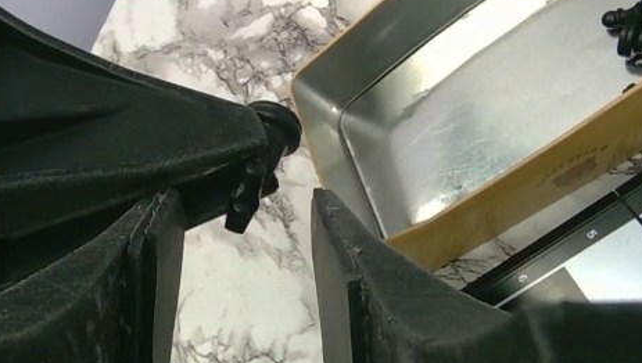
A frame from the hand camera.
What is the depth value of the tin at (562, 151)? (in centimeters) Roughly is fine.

23

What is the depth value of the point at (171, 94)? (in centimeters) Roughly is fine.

15

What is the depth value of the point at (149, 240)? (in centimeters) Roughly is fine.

11

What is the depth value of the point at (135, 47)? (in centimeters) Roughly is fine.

55

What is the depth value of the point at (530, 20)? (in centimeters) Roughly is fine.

31

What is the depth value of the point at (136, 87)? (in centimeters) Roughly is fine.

15

